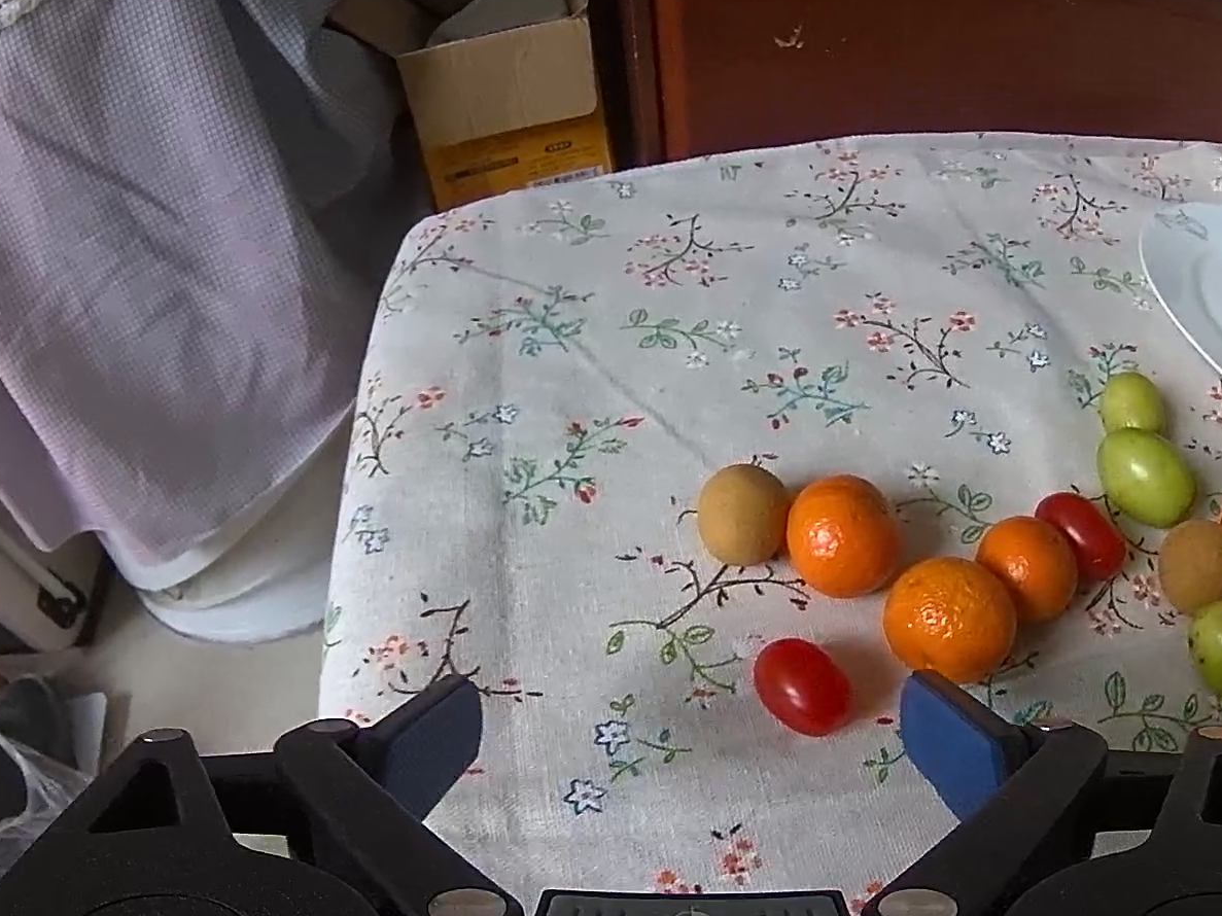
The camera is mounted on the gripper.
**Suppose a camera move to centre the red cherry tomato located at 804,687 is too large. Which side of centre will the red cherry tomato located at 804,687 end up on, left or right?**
Left.

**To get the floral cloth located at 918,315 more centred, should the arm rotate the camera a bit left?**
No.

